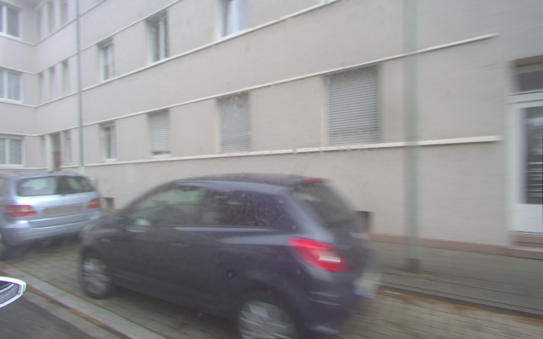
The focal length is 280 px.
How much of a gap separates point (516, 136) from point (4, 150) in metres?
19.0

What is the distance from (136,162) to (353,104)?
7.47 m

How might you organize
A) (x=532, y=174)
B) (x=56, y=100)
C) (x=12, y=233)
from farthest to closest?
(x=56, y=100), (x=12, y=233), (x=532, y=174)

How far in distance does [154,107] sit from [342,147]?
645cm

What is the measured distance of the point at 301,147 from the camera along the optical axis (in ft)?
20.6

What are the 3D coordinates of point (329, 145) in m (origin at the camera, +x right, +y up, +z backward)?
(1.27, 0.61, -6.06)

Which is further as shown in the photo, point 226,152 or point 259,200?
point 226,152

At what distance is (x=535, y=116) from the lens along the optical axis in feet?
14.8

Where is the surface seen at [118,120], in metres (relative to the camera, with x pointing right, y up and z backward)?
(-5.68, 1.92, -10.25)

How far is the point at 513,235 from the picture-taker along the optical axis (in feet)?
14.2

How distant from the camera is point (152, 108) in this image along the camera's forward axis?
9.11m

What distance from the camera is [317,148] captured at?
6.06m

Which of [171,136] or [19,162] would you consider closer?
[171,136]

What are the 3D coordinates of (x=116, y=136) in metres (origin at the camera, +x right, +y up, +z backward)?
(-5.78, 1.36, -10.30)

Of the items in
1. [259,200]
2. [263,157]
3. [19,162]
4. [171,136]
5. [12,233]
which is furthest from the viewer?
[19,162]

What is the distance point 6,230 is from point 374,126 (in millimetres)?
7002

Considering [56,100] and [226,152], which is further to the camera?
[56,100]

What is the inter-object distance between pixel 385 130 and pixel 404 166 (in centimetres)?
75

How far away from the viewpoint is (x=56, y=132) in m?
13.2

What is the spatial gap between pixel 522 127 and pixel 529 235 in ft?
5.59

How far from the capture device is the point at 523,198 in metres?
4.56

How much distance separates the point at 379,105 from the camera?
18.1 ft

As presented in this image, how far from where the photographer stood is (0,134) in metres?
13.1
